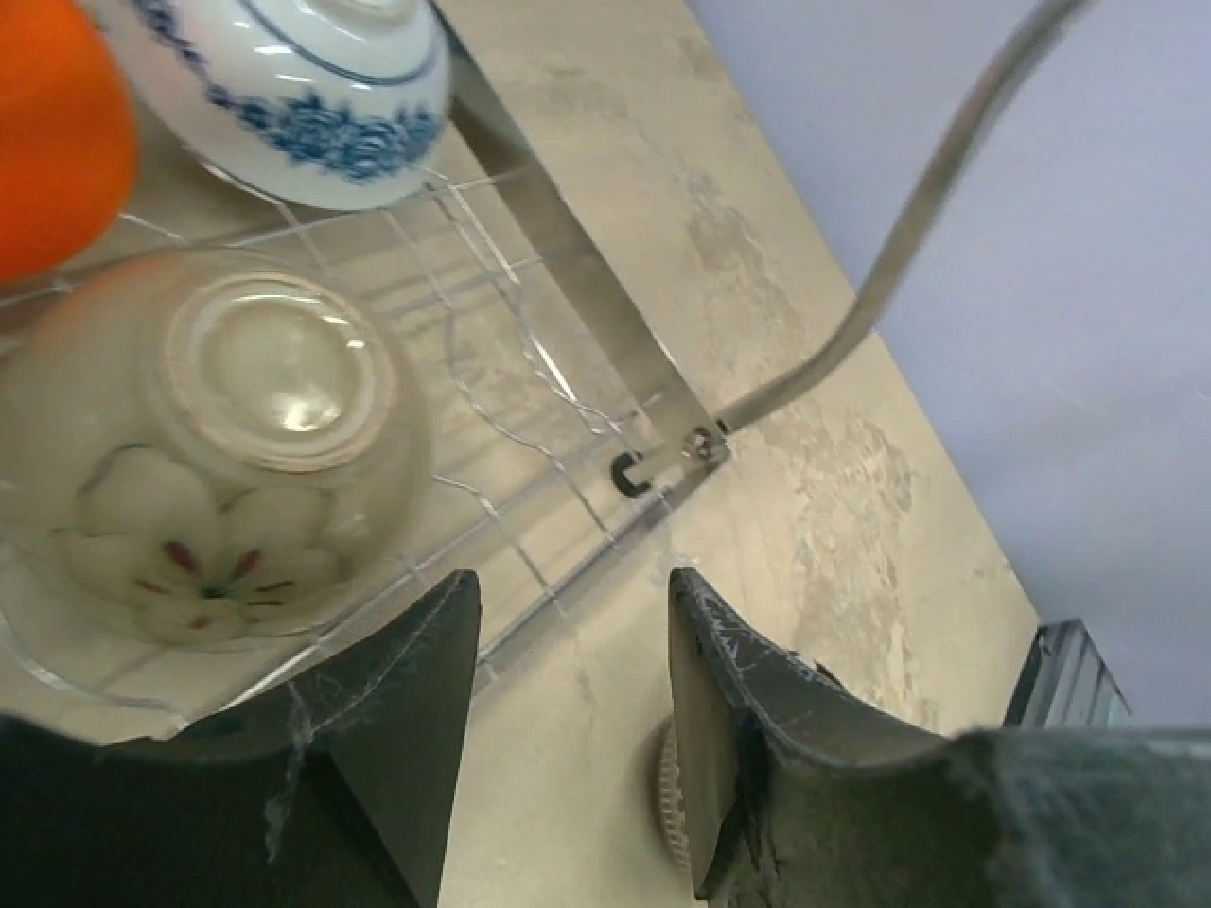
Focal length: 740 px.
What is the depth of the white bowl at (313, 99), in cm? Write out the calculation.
Actual size ≈ 9.8 cm
Opposite edges: (148, 104), (447, 104)
Size in the image = 447 − 148 = 299 px
Distance = focal length × actual size / size in the image = 740 × 9.8 / 299 = 24.3 cm
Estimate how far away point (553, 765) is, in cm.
30.0
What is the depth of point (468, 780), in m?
0.276
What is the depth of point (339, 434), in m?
0.176
